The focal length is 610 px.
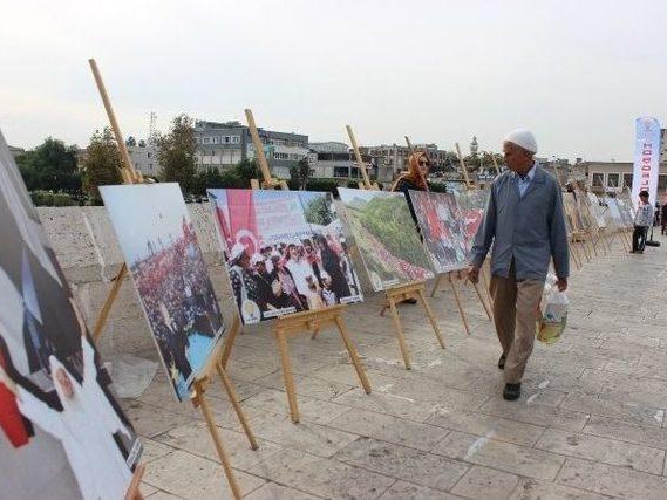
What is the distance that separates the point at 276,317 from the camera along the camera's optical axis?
3.66 m

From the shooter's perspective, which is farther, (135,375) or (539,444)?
(135,375)

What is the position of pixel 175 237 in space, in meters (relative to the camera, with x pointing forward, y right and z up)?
(2.88, -0.74, 0.06)

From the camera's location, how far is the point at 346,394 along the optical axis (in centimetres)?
414

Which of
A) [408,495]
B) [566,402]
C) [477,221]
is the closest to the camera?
[408,495]

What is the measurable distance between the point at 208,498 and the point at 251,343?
265cm

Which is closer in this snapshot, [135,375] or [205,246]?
[135,375]

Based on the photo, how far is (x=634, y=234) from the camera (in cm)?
1566

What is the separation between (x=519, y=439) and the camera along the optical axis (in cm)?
342

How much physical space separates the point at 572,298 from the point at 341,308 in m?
5.23

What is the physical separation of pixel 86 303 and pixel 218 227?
64.8 inches

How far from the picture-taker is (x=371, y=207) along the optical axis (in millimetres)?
5341

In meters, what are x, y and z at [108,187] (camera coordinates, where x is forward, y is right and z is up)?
(2.34, -0.85, 0.23)

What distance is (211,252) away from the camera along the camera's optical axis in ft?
18.8

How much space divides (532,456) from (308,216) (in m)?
2.08

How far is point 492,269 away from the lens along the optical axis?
4.34m

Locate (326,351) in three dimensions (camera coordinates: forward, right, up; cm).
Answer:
(518, -6, -86)

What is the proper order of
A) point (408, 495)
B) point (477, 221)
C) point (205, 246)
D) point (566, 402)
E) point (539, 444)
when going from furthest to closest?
point (477, 221) → point (205, 246) → point (566, 402) → point (539, 444) → point (408, 495)

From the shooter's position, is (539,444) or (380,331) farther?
(380,331)

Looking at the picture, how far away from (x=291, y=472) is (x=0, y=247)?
2.04m

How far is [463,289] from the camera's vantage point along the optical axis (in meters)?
8.46

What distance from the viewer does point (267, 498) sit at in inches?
108

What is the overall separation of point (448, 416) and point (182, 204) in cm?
204
